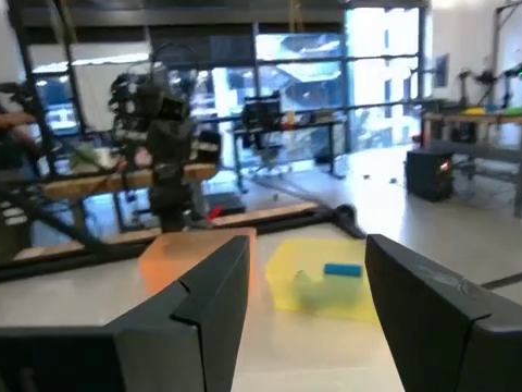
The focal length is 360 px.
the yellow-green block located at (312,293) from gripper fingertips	41.1cm
